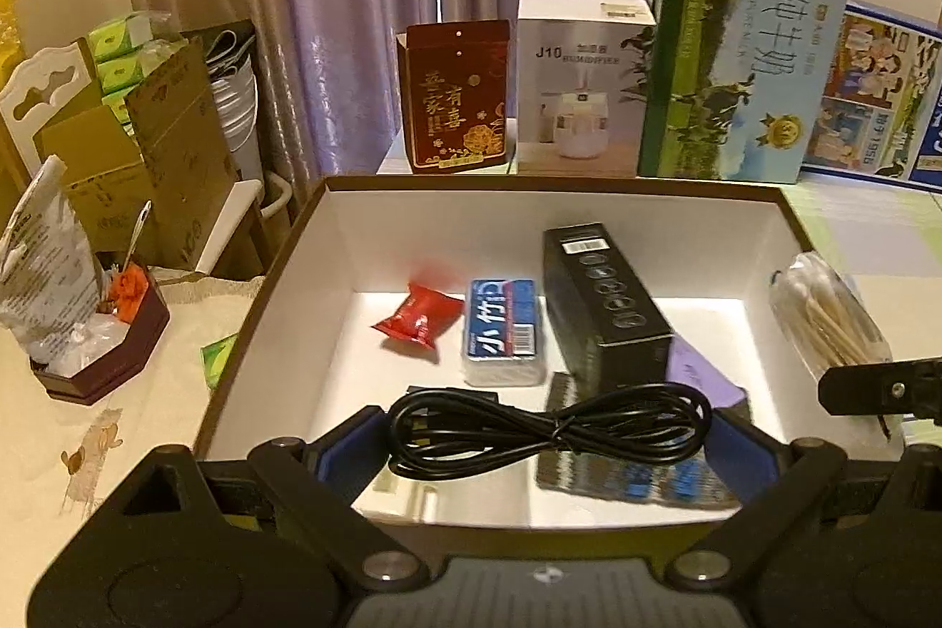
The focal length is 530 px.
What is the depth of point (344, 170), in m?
1.60
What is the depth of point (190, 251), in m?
0.93
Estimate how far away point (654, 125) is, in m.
0.55
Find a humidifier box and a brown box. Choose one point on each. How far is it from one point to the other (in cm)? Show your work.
Humidifier box: at (582, 45), depth ≈ 48.1 cm
Brown box: at (452, 67), depth ≈ 50.0 cm
Offset in the image plane ≈ 13.1 cm
Depth offset = 50.0 - 48.1 = 1.9 cm
Total distance = sqrt(offset in the image plane^2 + depth offset^2) = sqrt(13.1^2 + 1.9^2) = 13.2 cm
